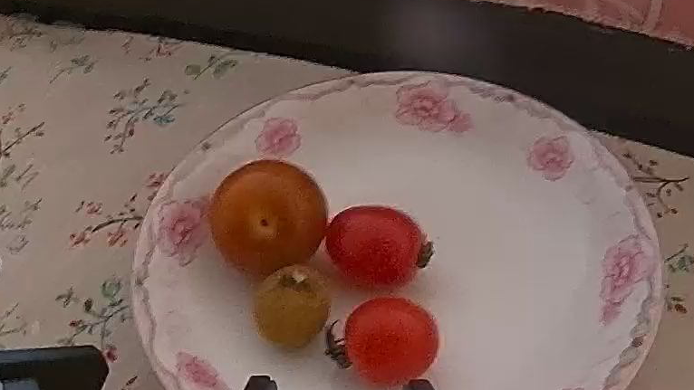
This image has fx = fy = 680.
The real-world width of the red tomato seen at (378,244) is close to 3.0 cm.
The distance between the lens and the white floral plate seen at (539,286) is 23.4 cm.
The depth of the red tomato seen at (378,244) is 22.8 cm.
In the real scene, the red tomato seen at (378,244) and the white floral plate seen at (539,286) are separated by 6.1 cm, point to point.
